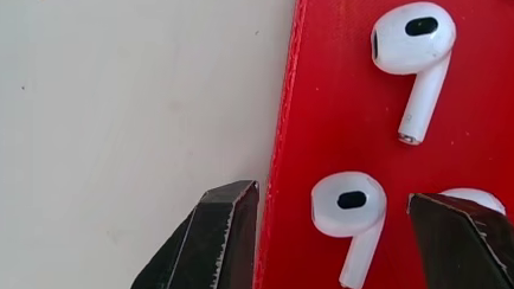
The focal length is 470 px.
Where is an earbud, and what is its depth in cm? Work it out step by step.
Location: (413, 37)
Endpoints: (374, 61), (443, 79)
Apparent size = √((443 − 374)² + (79 − 61)²) = 71 px
True size ≈ 1.6 cm
Depth = focal length × true size ÷ apparent size = 470 × 1.6 ÷ 71 = 10.6 cm
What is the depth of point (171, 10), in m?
0.104
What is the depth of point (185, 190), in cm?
11.4
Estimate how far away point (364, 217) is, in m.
0.106
